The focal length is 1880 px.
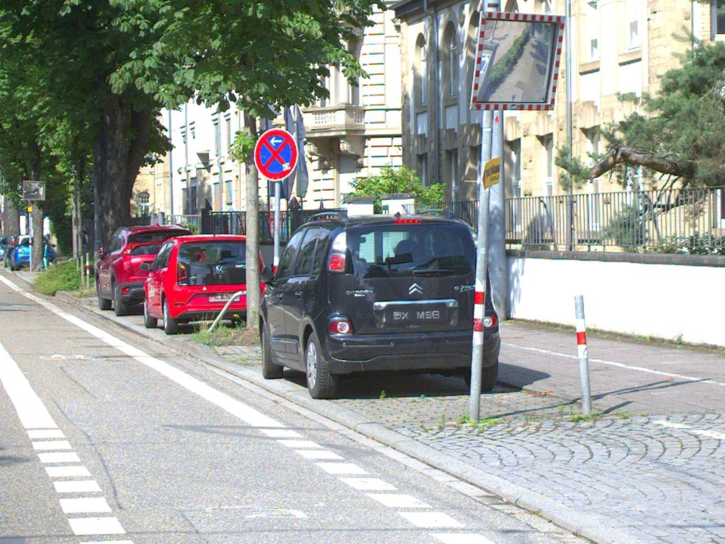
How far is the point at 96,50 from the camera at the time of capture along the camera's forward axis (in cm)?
4083

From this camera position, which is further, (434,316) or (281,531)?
(434,316)

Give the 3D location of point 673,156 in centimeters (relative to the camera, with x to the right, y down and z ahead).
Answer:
(505, -186, 3067)

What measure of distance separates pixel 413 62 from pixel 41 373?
4715 cm

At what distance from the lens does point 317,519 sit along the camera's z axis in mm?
10382

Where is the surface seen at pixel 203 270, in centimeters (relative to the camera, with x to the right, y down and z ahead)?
(-241, -2, 2828)

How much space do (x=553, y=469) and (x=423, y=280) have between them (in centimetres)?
413

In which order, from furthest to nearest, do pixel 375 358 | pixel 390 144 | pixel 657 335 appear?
pixel 390 144 > pixel 657 335 > pixel 375 358

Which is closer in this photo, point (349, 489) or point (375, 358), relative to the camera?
point (349, 489)

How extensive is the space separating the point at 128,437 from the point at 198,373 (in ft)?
23.5

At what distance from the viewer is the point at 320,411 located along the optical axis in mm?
16904

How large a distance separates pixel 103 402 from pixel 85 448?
3907 mm

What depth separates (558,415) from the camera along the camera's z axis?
1578 centimetres

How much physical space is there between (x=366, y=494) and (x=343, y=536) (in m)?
1.68

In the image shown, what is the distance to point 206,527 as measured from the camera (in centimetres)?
1001

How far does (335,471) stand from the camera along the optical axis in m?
12.5

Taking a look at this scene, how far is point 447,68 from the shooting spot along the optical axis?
54.4 metres

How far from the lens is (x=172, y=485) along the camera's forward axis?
11.6m

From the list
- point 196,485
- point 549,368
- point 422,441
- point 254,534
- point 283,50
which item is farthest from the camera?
point 283,50

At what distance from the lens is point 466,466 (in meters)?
13.0

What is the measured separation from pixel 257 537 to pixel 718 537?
8.14 feet

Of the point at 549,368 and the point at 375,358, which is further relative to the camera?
the point at 549,368

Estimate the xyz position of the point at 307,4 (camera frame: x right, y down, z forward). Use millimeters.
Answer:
(-693, -3355, 23674)
